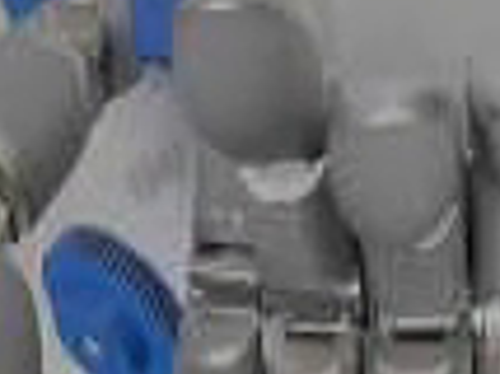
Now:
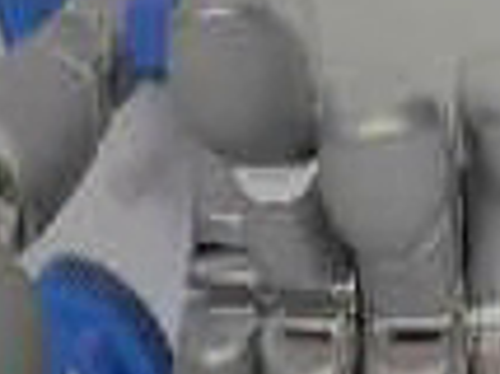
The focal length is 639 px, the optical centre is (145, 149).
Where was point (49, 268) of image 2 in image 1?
[59, 240]
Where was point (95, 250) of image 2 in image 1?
[105, 219]
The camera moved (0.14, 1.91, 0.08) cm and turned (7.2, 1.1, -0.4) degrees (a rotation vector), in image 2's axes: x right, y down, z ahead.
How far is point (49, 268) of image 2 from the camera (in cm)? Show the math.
Match in image 1: (59, 240)
Lens distortion: too large to triangulate
Estimated depth ≈ 21.3 cm
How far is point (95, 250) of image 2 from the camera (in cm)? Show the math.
Match in image 1: (105, 219)
Lens distortion: too large to triangulate
Estimated depth ≈ 20.4 cm
